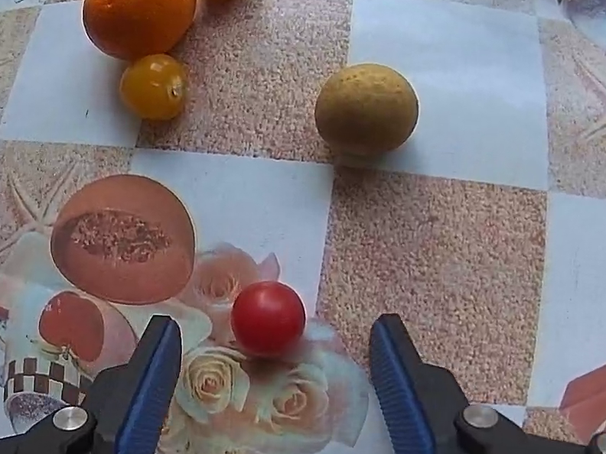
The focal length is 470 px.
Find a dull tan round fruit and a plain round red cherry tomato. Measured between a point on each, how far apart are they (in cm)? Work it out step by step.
Dull tan round fruit: pixel (367, 109), depth ≈ 11.5 cm
Plain round red cherry tomato: pixel (269, 313), depth ≈ 11.5 cm
Difference across the image ≈ 5.7 cm
Depth difference = 11.5 - 11.5 = 0.0 cm
Straight-line distance = √(difference across the image² + depth difference²) = √(5.7² + 0.0²) = 5.7 cm
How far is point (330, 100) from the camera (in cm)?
11.9
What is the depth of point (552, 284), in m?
0.118
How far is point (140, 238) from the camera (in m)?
0.142
